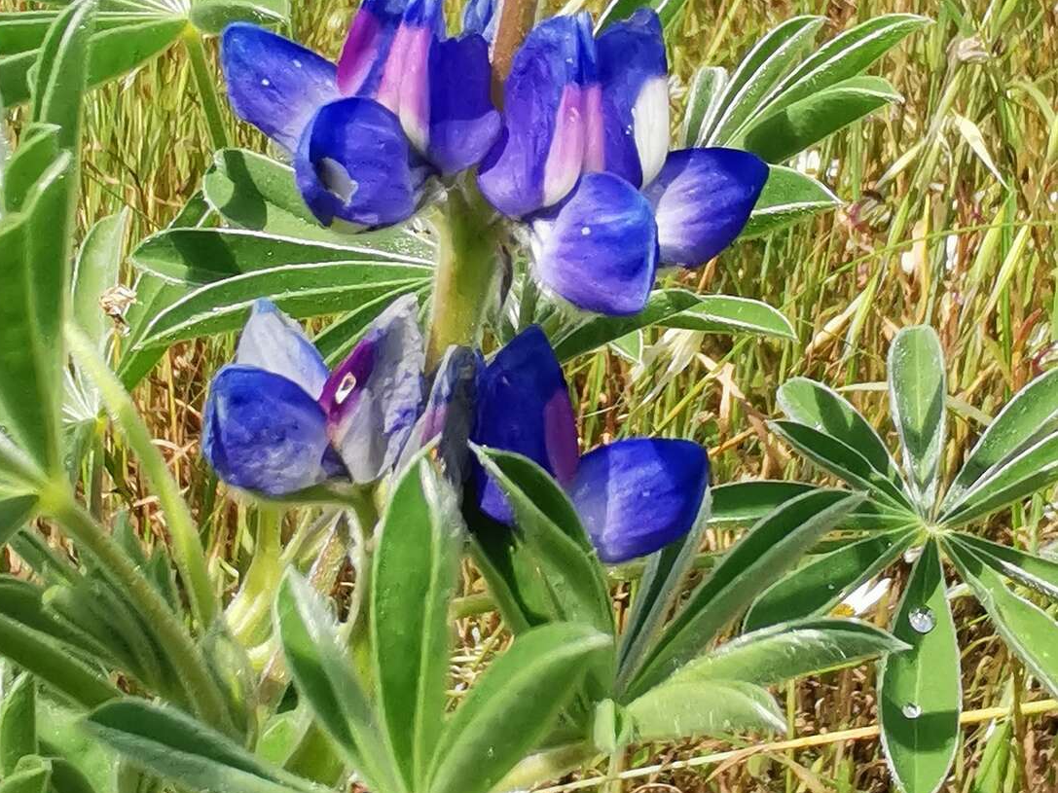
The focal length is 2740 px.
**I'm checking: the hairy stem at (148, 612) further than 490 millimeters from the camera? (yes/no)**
No.

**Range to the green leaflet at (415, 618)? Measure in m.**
About 0.208 meters.

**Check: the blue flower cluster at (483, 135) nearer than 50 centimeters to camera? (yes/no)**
Yes.

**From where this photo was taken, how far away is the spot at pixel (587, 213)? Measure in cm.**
About 22.5 centimeters.

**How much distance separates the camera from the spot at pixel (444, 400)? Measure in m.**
About 0.224 meters.

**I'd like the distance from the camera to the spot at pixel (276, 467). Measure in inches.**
About 8.9 inches.

